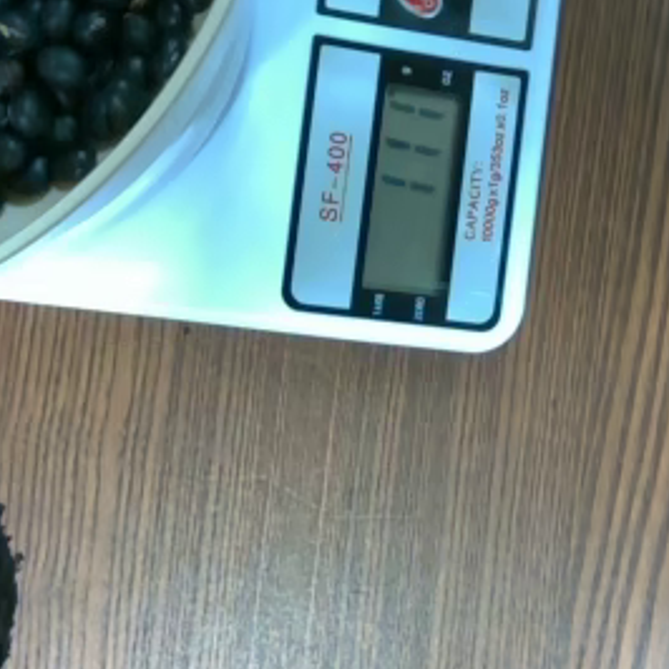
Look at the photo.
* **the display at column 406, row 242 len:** 2.0 inches
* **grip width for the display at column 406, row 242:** 0.7 inches
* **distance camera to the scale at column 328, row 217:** 7.9 inches
